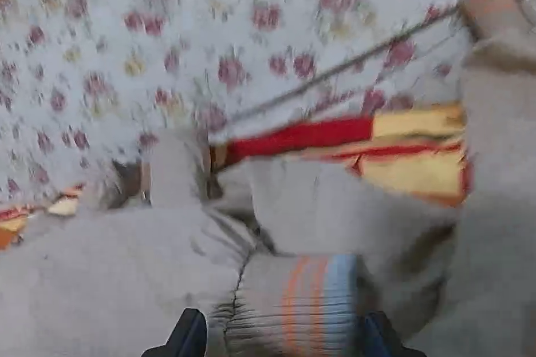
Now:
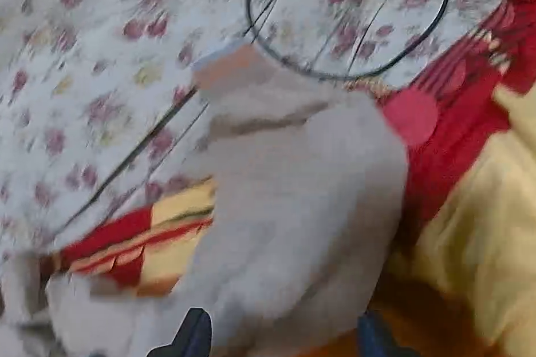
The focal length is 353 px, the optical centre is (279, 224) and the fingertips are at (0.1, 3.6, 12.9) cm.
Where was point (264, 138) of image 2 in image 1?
[531, 81]
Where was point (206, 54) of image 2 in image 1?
out of view
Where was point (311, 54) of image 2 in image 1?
out of view
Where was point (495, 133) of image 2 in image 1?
out of view
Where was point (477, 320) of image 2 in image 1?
out of view
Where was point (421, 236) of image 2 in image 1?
out of view
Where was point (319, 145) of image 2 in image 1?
out of view
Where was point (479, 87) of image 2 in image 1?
out of view
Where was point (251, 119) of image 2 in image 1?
[525, 58]
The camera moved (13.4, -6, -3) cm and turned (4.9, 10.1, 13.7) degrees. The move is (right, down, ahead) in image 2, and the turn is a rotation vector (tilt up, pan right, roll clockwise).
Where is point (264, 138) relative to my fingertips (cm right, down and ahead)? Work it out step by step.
Match in image 1: (531, 81)
Lens distortion: too large to triangulate
Depth by eye ≈ 26.5 cm
Right of the camera = (x - centre x) · depth / focal length = (264 - 279) · 26.5 / 353 = -1.1 cm
Down from the camera = (y - centre y) · depth / focal length = (138 - 224) · 26.5 / 353 = -6.5 cm
Offset = (right, down, depth) - fingertips = (-1.1, -6.5, 26.5) - (0.1, 3.6, 12.9) = (-1.2, -10.1, 13.6) cm
Between the fingers? no
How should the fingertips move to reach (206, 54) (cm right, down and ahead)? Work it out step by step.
Match in image 1: out of view, so can't triangulate
Depth by eye ≈ 29.2 cm
Right of the camera ≈ -6.7 cm
Down from the camera ≈ -15.7 cm
Offset = (right, down, depth) - fingertips = (-6.7, -15.7, 29.2) - (0.1, 3.6, 12.9) = (-6.8, -19.3, 16.3) cm
Between the fingers? no
